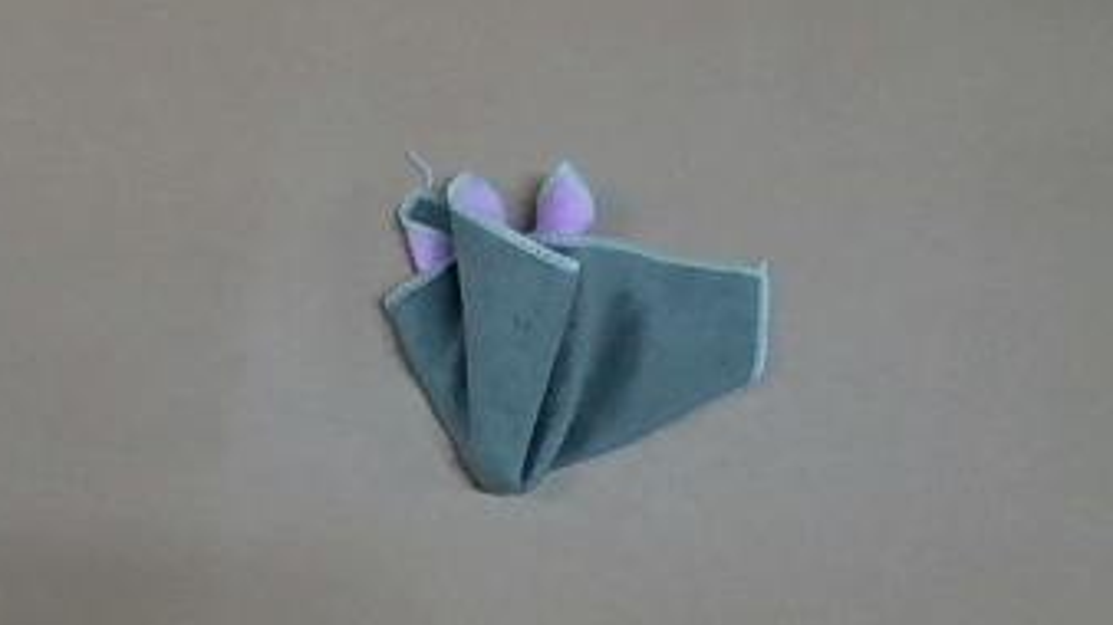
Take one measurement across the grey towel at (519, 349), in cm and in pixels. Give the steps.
Physical size: about 15.8 cm
Edges: (386, 312), (706, 401)
Size in the image = sqrt((706 - 386)^2 + (401 - 312)^2) = 332 px
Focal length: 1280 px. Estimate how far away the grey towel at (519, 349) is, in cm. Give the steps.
Distance from the camera = focal length * physical size / size in the image = 1280 * 15.8 / 332 = 60.9 cm
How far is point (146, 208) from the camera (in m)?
0.604
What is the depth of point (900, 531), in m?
0.610
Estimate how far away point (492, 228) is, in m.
0.585
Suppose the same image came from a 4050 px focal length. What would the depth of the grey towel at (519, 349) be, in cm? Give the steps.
Distance from the camera = focal length * physical size / size in the image = 4050 * 15.8 / 332 = 192.7 cm
